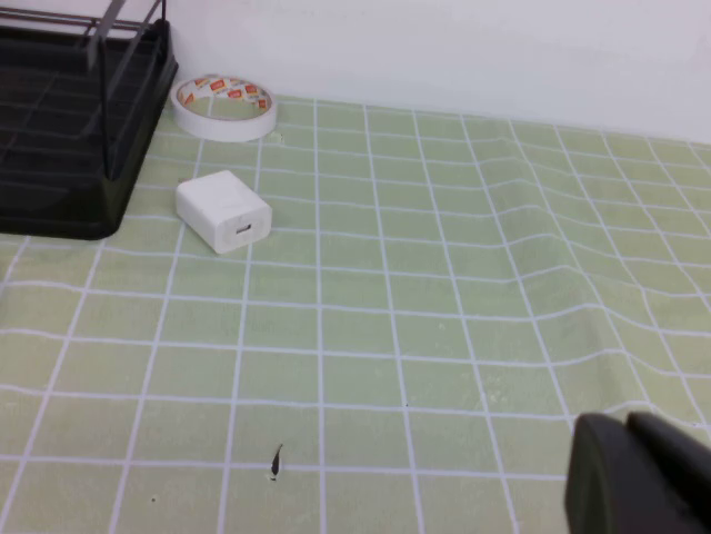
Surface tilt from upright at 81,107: 89°
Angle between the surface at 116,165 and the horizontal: 77°
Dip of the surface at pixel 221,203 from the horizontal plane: 2°
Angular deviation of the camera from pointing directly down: 50°
